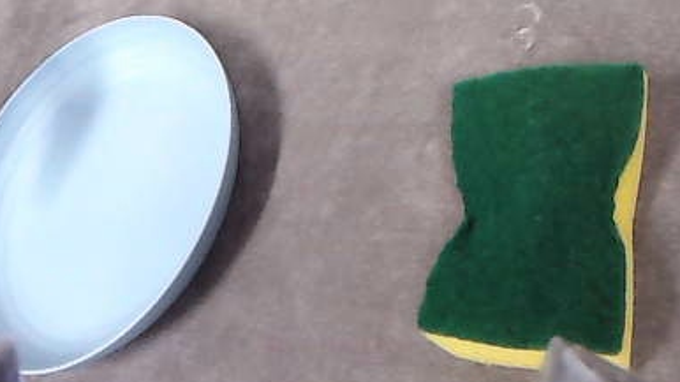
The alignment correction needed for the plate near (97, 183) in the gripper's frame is 10.2 cm to the left and 7.3 cm down.
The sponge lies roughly 14.6 cm from the fingertips.
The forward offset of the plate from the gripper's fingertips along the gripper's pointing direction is 29.7 cm.
